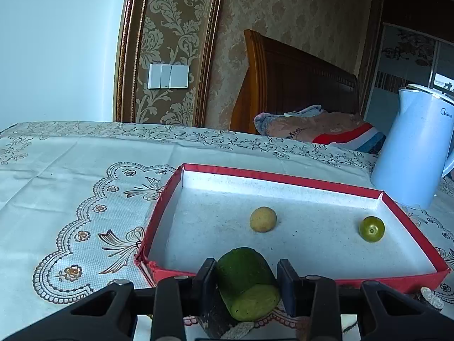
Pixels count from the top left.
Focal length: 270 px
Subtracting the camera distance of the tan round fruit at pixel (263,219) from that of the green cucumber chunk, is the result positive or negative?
negative

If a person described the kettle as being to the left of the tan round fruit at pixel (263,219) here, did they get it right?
no

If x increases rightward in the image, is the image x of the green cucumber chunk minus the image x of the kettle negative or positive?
negative

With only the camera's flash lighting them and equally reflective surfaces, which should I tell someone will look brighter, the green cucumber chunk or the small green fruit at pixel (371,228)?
the green cucumber chunk

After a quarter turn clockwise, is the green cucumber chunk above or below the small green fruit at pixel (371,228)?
above

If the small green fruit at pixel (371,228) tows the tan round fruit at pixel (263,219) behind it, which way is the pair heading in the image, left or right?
right

